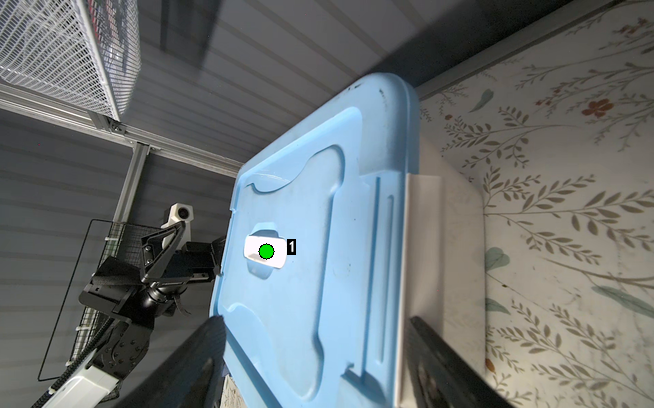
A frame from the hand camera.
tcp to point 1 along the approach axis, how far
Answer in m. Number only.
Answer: 0.118
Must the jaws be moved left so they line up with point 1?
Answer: Yes.
